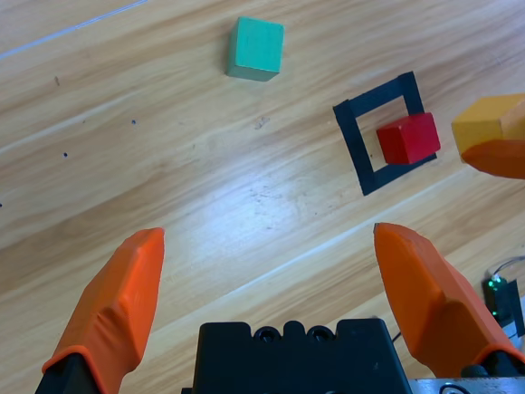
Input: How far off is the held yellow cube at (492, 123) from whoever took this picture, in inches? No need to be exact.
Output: 10 in, roughly.
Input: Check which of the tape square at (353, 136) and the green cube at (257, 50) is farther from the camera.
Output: The farther one is the tape square.
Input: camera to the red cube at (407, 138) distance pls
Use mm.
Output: Close to 350 mm.
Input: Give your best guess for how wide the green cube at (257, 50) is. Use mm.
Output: I'd put it at 50 mm.
